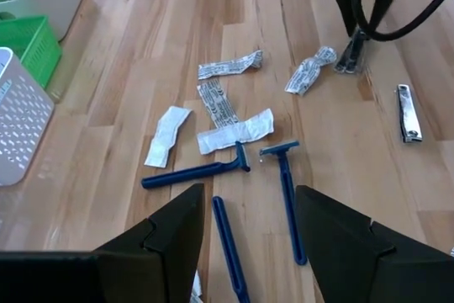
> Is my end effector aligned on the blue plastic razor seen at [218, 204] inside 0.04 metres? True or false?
False.
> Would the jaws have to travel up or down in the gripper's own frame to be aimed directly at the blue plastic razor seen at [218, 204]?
Down.
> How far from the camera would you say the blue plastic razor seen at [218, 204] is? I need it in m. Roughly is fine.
0.26 metres.
